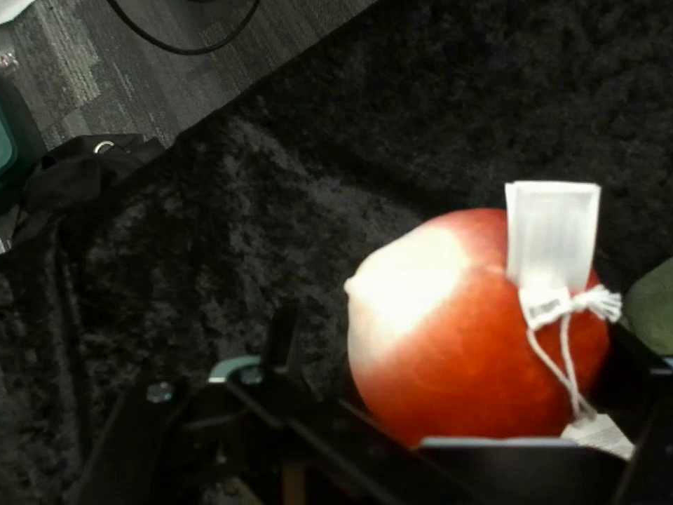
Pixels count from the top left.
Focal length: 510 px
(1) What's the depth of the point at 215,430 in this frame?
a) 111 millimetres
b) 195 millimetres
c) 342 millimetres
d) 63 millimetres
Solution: a
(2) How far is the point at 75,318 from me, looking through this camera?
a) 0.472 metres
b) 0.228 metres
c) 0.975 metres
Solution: b
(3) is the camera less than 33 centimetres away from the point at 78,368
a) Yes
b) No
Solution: a
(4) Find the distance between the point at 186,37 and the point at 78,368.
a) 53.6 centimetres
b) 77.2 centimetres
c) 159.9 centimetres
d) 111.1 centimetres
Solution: d
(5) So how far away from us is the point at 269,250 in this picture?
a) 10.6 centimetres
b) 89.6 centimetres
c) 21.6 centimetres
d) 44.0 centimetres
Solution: c
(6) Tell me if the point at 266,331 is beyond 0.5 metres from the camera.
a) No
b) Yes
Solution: a
